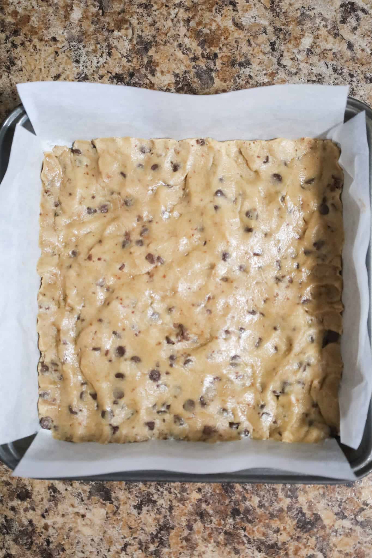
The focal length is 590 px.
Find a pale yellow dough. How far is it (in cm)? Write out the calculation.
Location: (191, 289)
Edge pixels: (39, 397), (341, 182)
Apparent size = sqrt((341 - 39)^2 + (397 - 182)^2) = 371 px
Actual size: about 25.2 cm
Depth = focal length * actual size / apparent size = 590 * 25.2 / 371 = 40.1 cm
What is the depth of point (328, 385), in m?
0.394
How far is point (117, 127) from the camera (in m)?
0.413
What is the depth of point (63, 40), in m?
0.432
